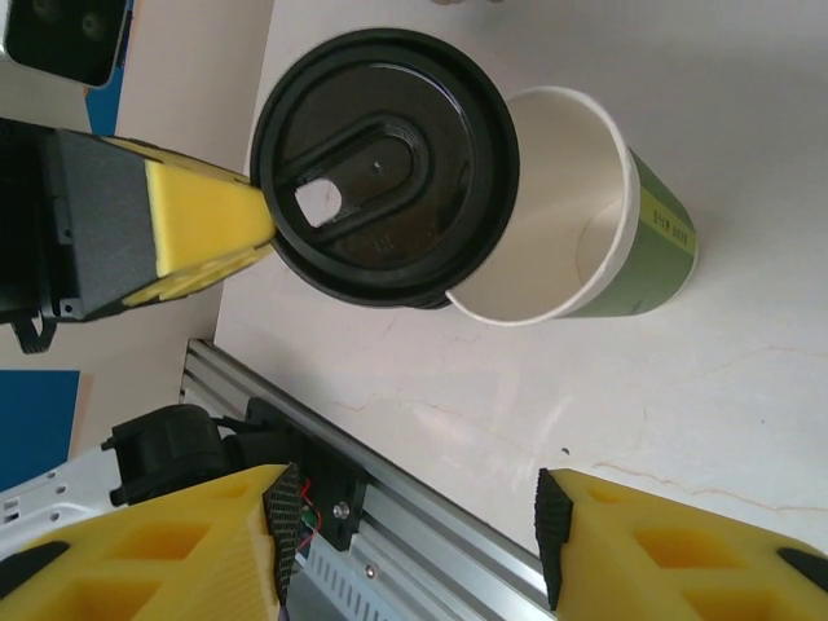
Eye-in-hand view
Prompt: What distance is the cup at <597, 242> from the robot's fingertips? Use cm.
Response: 21.9 centimeters

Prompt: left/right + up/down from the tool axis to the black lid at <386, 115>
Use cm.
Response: 1.0 centimeters left / 5.6 centimeters up

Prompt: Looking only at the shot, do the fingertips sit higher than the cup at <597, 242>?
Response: no

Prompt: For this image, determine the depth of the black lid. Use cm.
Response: 15.4 centimeters

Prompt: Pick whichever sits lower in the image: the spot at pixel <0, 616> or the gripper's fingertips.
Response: the spot at pixel <0, 616>

